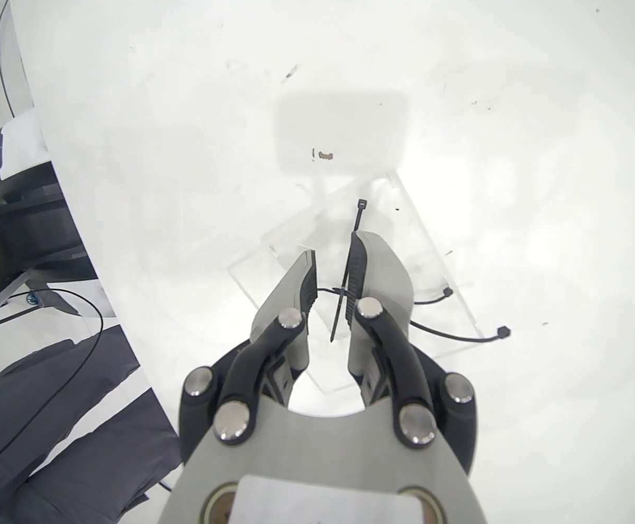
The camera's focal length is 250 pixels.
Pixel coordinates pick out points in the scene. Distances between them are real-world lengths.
Q: How far do you reckon the spot at pixel x=377, y=187 is from the spot at pixel x=186, y=245? No need to be exact.
A: 13 cm
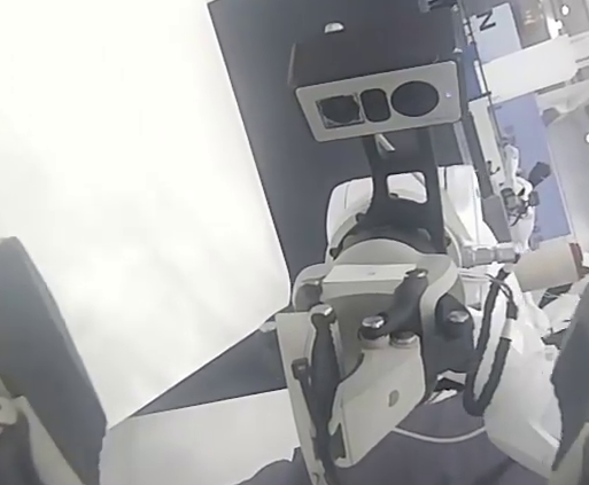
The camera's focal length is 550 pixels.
Q: How far do you reckon the spot at pixel x=49, y=394 is from the spot at pixel x=57, y=165? No need to be exact.
A: 36 cm
